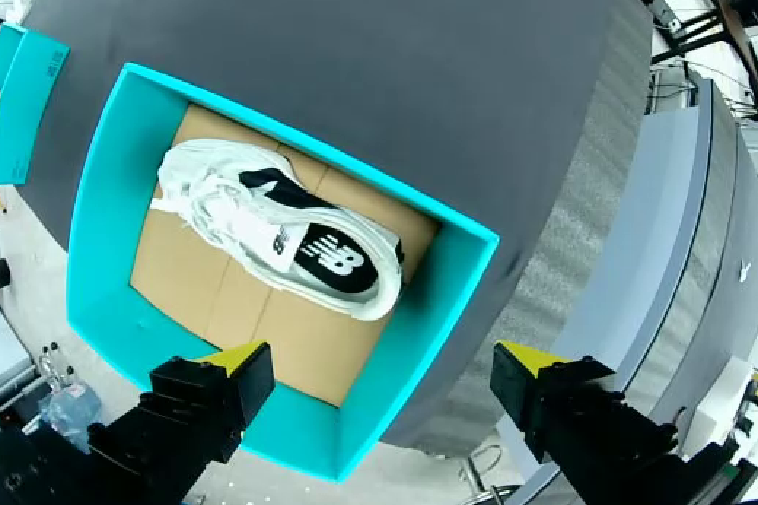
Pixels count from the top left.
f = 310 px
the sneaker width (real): 9 centimetres
